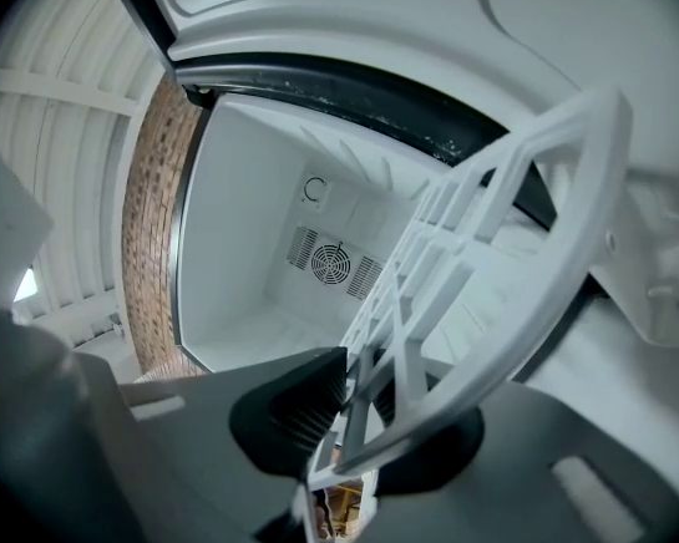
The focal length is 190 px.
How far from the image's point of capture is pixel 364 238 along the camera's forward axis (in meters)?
0.352

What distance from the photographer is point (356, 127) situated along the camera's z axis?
11.9cm

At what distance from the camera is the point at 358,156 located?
0.168 meters

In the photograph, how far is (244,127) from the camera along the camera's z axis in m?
0.181

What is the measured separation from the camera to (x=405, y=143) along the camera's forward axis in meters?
0.113

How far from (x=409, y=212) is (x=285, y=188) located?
233 mm

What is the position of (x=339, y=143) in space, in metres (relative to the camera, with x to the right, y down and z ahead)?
(-0.002, -0.117, 0.153)

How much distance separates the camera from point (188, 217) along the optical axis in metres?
0.194

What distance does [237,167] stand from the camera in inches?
8.43

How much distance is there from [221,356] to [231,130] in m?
0.339

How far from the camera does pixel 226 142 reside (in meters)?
0.178

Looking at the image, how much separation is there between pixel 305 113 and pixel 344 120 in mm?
34

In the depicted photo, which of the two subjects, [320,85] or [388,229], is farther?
[388,229]

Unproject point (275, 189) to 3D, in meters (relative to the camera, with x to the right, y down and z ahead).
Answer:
(-0.114, -0.141, 0.311)

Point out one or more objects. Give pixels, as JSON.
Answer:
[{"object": "shelf", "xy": [498, 221]}]

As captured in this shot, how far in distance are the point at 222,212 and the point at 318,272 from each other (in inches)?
8.49

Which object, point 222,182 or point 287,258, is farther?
point 287,258

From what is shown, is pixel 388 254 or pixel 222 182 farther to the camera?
pixel 388 254
